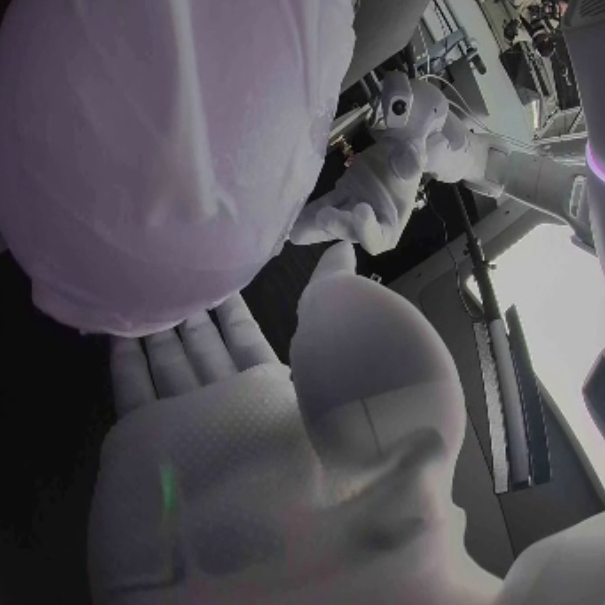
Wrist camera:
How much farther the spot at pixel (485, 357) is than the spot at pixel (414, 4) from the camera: 0.231 m.
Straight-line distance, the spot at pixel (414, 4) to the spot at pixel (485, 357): 0.633 m.
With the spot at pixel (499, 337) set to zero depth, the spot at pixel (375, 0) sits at -0.273 m.
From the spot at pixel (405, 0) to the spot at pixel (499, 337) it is 0.619 m.
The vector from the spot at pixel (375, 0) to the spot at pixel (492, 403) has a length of 0.651 m.
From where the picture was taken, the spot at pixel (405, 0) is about 0.239 m away.
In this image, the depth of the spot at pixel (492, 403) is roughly 0.430 m.
